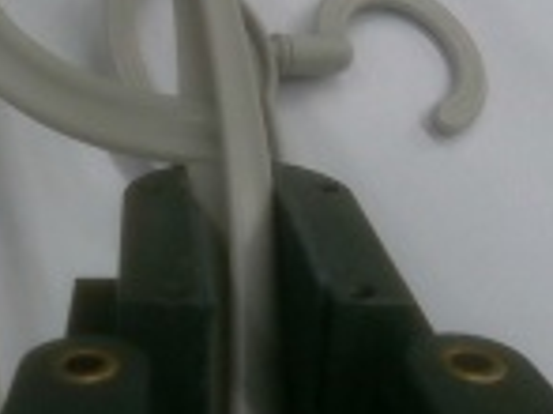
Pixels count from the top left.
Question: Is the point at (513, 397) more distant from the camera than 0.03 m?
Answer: yes

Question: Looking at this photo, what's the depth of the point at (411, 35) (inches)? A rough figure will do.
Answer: roughly 12 in

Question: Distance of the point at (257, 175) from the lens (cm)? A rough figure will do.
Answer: roughly 10 cm

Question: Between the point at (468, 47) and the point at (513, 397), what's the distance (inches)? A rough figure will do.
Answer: roughly 9 in

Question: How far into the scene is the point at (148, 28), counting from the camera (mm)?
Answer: roughly 261 mm

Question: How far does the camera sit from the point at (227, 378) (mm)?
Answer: roughly 88 mm

